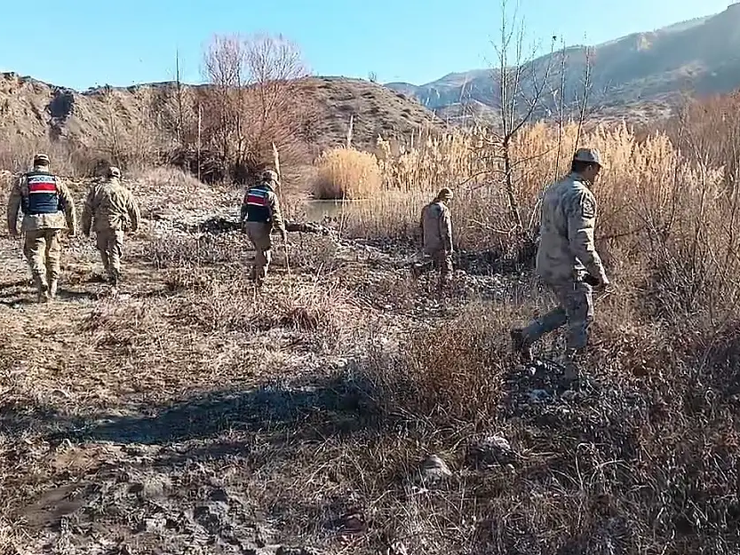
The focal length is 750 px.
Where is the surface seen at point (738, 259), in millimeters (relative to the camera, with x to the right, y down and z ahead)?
(3312, -160, 6773)

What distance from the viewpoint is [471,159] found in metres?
13.3

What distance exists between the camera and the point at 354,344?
266 inches

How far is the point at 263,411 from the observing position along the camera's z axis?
521cm

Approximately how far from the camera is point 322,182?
19.8 metres

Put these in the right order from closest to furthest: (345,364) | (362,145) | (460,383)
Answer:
(460,383), (345,364), (362,145)

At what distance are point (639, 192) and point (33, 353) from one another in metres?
6.60

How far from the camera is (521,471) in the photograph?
4270mm

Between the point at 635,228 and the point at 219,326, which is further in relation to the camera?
the point at 635,228

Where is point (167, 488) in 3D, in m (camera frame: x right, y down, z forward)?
(-1.14, 1.18, 4.17)

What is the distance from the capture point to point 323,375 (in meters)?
5.93

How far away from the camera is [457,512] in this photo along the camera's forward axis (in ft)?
12.7

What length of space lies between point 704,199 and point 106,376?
6.08m

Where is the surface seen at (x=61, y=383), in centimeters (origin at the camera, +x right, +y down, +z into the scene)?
(-236, 81, 567)

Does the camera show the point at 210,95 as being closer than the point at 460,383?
No

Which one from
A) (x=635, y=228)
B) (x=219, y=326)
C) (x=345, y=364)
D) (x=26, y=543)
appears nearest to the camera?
(x=26, y=543)

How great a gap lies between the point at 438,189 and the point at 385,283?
4537 millimetres

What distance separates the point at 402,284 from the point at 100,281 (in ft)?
12.5

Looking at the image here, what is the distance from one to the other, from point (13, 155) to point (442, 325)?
737 inches

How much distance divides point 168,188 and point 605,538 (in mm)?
18737

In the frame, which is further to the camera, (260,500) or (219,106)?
(219,106)

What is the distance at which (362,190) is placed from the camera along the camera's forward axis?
16.4 m

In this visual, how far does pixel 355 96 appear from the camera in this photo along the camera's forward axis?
221 feet
